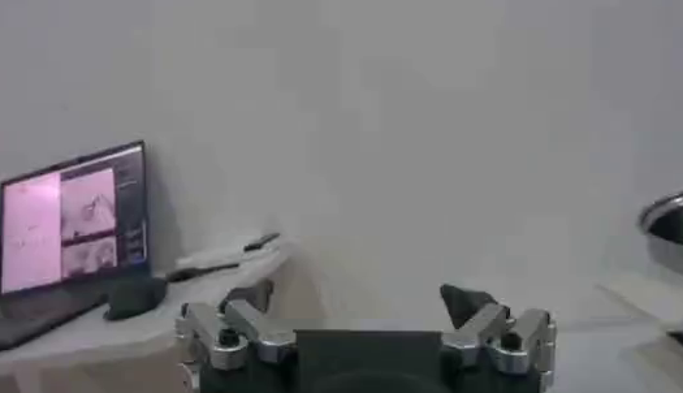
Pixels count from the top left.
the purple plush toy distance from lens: not visible
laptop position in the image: <66, 225>
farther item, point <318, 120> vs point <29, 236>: point <29, 236>
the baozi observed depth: not in the image
